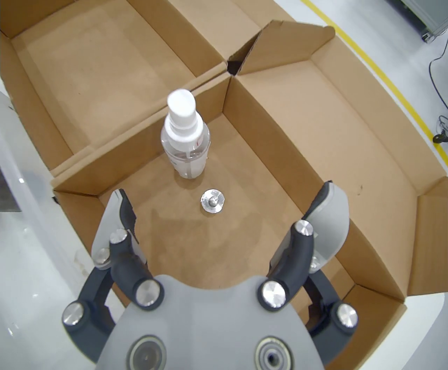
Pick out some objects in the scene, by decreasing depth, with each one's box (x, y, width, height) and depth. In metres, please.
1. brown cardboard box: [0, 0, 292, 177], 0.233 m
2. round silver metal part: [201, 189, 24, 24], 0.218 m
3. brown cardboard box: [53, 21, 395, 348], 0.202 m
4. clear spray bottle: [161, 89, 49, 90], 0.113 m
5. round silver metal part: [295, 220, 19, 16], 0.081 m
6. round silver metal part: [93, 247, 17, 19], 0.080 m
7. round silver metal part: [62, 302, 22, 24], 0.062 m
8. round silver metal part: [337, 303, 21, 25], 0.062 m
9. round silver metal part: [136, 279, 24, 28], 0.055 m
10. round silver metal part: [261, 280, 25, 28], 0.055 m

